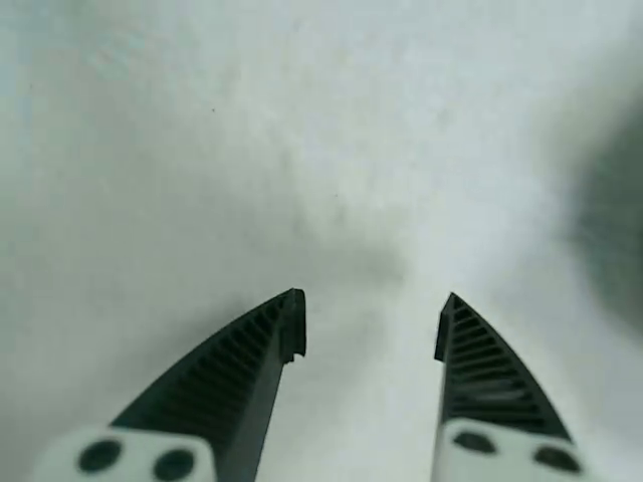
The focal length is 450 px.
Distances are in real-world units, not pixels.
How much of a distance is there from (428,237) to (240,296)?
0.060m

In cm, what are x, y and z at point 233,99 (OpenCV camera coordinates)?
(-2.9, -4.2, 13.6)

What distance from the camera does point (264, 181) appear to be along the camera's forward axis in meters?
0.137

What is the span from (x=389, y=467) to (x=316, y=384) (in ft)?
0.110

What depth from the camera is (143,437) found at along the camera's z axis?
0.075m

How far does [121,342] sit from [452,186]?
0.359 feet

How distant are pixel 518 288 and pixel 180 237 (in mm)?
105

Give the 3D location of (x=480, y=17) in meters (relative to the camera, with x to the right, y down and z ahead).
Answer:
(0.047, -0.071, 0.144)

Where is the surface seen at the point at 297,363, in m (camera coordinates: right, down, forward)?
(-0.010, 0.037, 0.136)

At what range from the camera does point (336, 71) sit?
0.139 m

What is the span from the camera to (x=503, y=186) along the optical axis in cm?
14.3

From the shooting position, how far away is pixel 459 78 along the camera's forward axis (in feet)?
0.468

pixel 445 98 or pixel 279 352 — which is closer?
pixel 279 352

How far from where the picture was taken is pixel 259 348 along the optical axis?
106mm

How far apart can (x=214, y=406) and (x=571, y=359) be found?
11.3 centimetres

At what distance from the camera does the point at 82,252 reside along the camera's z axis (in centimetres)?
13.1

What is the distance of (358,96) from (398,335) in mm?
75

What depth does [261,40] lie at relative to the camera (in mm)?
138

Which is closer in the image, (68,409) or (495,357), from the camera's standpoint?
(495,357)

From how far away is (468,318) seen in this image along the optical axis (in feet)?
0.376
